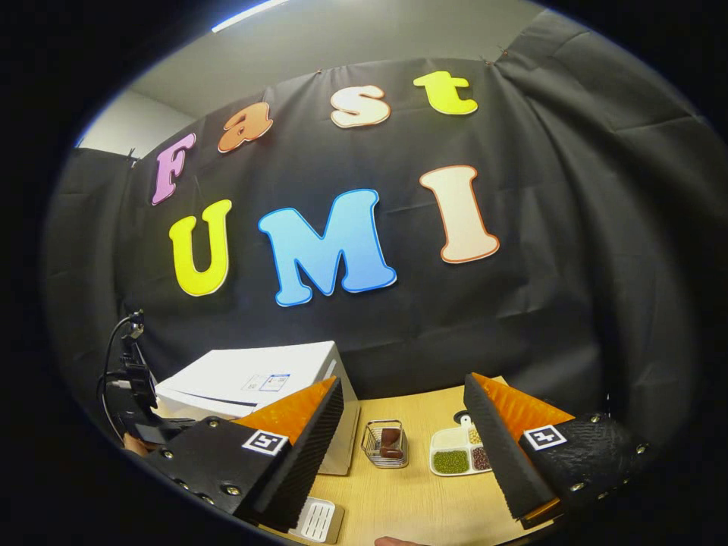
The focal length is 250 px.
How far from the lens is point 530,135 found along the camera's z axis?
1.697ft

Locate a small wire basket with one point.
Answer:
[384,444]

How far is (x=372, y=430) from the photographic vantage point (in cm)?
40.7

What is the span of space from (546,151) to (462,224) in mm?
416

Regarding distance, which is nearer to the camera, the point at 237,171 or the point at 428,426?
the point at 428,426

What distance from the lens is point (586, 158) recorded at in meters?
0.374

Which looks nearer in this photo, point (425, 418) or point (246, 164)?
point (425, 418)

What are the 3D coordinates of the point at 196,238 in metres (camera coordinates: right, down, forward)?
(-0.586, -0.135, 0.680)

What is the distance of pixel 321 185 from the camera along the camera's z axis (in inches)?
25.67

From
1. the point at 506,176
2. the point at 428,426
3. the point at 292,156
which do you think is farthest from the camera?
the point at 292,156

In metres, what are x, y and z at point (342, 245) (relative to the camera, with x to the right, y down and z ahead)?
(-0.060, -0.085, 0.659)

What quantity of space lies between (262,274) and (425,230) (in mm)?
491

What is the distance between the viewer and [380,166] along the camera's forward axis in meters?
0.638

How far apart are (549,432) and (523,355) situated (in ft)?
2.241

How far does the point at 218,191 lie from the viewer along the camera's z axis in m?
0.667

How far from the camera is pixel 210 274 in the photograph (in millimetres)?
675

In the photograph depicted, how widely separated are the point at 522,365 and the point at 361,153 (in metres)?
0.870

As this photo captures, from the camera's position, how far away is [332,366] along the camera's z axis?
496 millimetres
